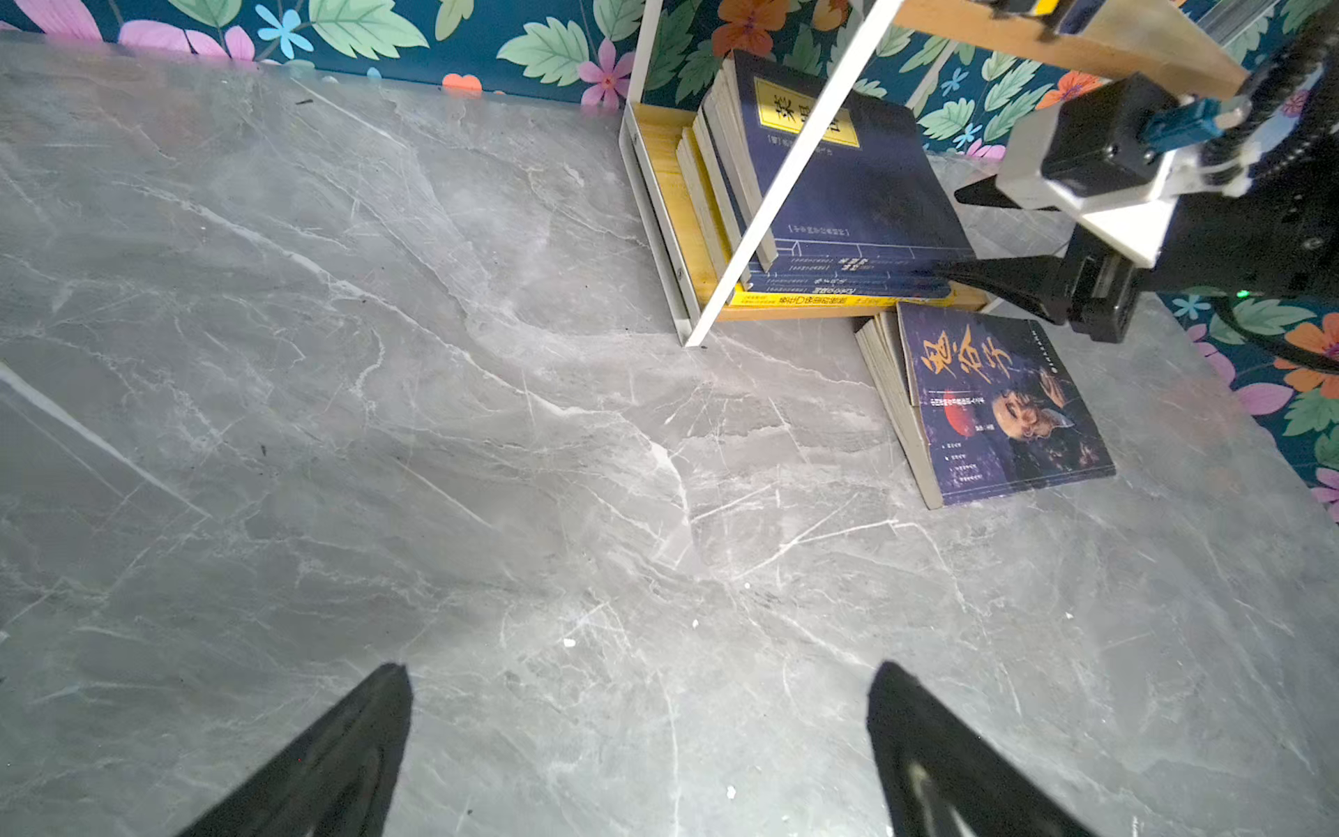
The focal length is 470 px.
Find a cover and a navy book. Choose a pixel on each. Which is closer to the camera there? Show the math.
Cover: pixel (1011, 431), depth ~ 38.2 cm
Navy book: pixel (867, 210), depth ~ 31.6 cm
Compare the depths: 31.6 < 38.2
Closer to the camera: navy book
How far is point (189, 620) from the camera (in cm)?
19.9
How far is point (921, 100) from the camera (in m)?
0.555
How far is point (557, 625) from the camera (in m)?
0.239
